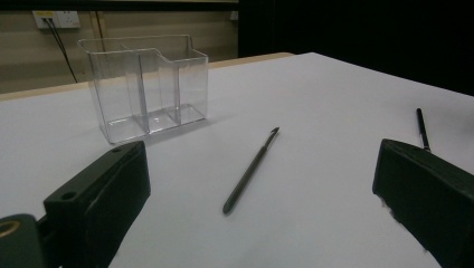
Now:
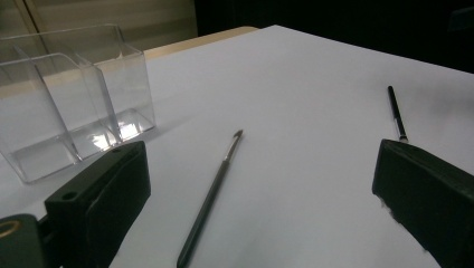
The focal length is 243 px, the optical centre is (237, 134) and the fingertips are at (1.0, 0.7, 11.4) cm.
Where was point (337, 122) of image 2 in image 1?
[364, 131]
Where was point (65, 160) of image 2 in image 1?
[138, 132]
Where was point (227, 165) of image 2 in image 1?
[265, 151]
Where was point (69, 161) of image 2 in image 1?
[141, 133]
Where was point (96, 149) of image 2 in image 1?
[160, 130]
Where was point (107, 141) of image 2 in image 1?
[170, 124]
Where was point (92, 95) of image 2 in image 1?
[162, 91]
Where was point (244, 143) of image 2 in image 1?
[279, 138]
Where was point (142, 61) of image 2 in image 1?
[205, 65]
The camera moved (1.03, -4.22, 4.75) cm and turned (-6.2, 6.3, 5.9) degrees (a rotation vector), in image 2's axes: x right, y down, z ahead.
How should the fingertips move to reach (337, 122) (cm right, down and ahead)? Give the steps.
Match in image 1: (364, 131)
Lens distortion: small
Without the rotation = (364, 131) rotated by (6.2, -6.3, -5.9) degrees = (331, 94)
Shift in y = 94 - 122 = -28 px
Pixels from centre = 94 - 134 = -40 px
Depth = (focal length * move down - pixels from centre * move ahead) / shift = (243 * (-4.22) - (-40) * 4.75) / (-28) = (-1025.46 - (-190)) / (-28) = -835.46 / (-28) = 29.8 cm
Right of the camera = (x - centre x) * depth / focal length = (337 - 237) * 29.8 / 243 = 12.3 cm
Down from the camera = (y - centre y) * depth / focal length = (122 - 134) * 29.8 / 243 = -1.5 cm
From the fingertips = (right, down, depth) - fingertips = (12.3, -1.5, 29.8) - (1.0, 0.7, 11.4) = (11.3, -2.2, 18.4) cm
Between the fingers? no
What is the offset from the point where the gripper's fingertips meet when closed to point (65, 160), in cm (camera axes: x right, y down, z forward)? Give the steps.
Match in image 1: (138, 132)
Lens distortion: small
Without the rotation = (138, 132) rotated by (6.2, -6.3, -5.9) degrees = (104, 117)
Shift in y = 117 - 160 = -43 px
Pixels from centre = 117 - 134 = -17 px
Depth = (focal length * move down - pixels from centre * move ahead) / shift = (243 * (-4.22) - (-17) * 4.75) / (-43) = (-1025.46 - (-80.75)) / (-43) = -944.71 / (-43) = 22.0 cm
Right of the camera: about -15.7 cm
Down from the camera: about 2.4 cm
From the fingertips = (right, down, depth) - fingertips = (-15.7, 2.4, 22.0) - (1.0, 0.7, 11.4) = (-16.7, 1.7, 10.6) cm
Between the fingers? no
